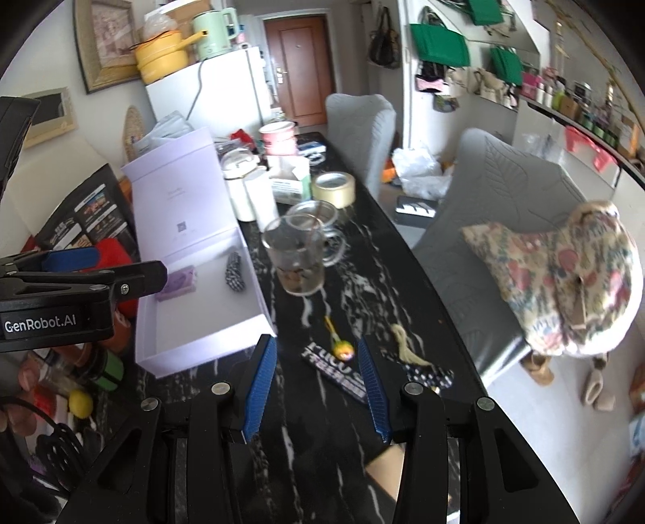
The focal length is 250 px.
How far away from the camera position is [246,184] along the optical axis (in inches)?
17.43

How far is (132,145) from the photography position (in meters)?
0.518

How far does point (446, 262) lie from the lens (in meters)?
0.528

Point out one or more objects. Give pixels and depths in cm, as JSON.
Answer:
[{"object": "open lilac box", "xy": [210, 322], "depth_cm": 38.7}, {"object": "polka-dot bow clip", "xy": [427, 372], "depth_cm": 25.7}, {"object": "black lettered clip", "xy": [334, 369], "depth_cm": 30.0}]

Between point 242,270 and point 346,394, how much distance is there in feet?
0.958

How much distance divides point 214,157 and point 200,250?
21.2cm

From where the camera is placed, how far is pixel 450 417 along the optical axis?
0.065 m

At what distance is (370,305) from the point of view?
379 millimetres

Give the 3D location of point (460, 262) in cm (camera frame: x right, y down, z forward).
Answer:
(32.0, -2.8, 48.8)

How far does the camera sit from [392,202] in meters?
1.801

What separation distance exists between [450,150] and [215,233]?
2.254 m

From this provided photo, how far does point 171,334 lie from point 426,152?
7.183 ft

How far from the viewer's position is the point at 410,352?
301mm

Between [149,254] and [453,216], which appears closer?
[149,254]

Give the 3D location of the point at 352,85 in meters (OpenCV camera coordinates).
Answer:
(0.476, -2.573, 2.618)

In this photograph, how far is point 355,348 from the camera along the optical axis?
0.335 m

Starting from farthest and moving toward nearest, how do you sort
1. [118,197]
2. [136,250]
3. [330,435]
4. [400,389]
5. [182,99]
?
[182,99] > [136,250] > [118,197] > [330,435] > [400,389]

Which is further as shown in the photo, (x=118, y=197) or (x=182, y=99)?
(x=182, y=99)
